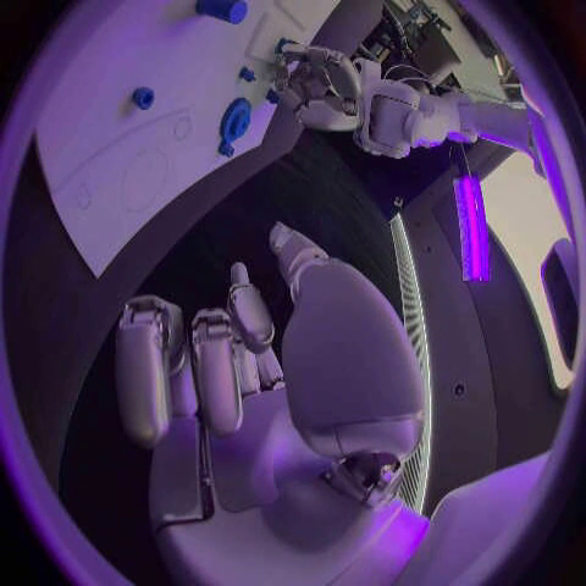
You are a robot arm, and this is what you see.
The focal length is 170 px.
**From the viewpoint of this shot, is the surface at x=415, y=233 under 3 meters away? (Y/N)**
Y

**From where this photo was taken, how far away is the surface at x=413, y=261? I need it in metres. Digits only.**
1.77

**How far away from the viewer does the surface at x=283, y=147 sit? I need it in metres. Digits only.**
0.54

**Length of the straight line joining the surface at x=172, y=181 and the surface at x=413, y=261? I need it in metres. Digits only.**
2.40

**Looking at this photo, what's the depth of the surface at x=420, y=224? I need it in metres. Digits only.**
1.88

